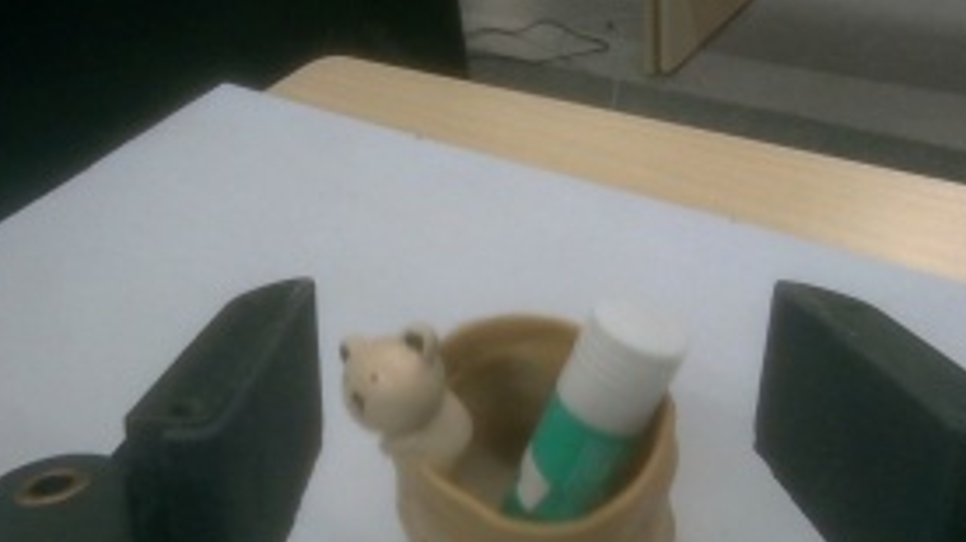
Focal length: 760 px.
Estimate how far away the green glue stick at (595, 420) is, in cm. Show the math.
Physical size ≈ 2.3 cm
Edges: (554, 400), (635, 440)
Apparent size = √((635 − 554)² + (440 − 400)²) = 90 px
Distance from the camera = focal length × physical size ÷ apparent size = 760 × 2.3 ÷ 90 = 19.4 cm
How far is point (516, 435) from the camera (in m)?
0.25
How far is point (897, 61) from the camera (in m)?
1.73
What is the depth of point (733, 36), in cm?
191.7
